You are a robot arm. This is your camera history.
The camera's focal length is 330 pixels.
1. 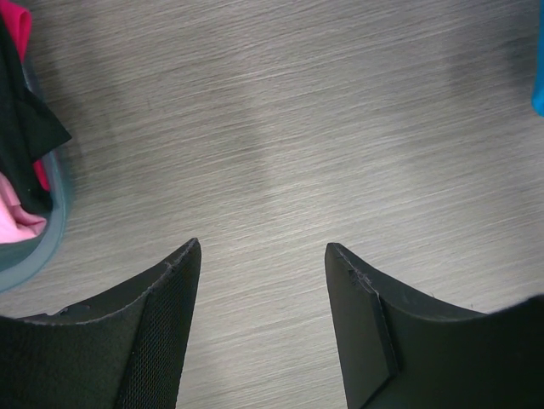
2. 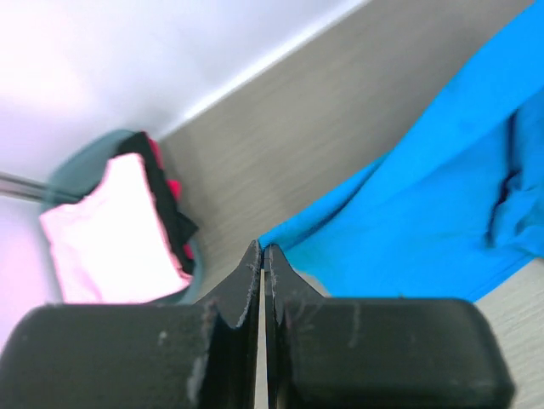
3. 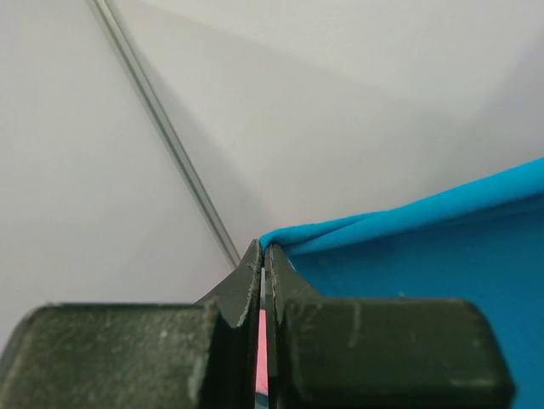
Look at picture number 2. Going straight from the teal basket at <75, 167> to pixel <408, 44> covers 0.65 m.
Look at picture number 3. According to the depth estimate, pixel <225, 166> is 0.80 m from the camera.
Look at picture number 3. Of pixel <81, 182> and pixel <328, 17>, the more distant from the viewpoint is pixel <328, 17>.
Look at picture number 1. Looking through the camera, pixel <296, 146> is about 0.34 m away.
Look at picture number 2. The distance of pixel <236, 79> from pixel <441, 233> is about 0.45 m.
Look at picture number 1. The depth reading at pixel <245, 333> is 0.37 m.
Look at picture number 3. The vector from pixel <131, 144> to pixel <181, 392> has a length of 0.71 m.
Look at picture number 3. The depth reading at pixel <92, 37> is 0.65 m.
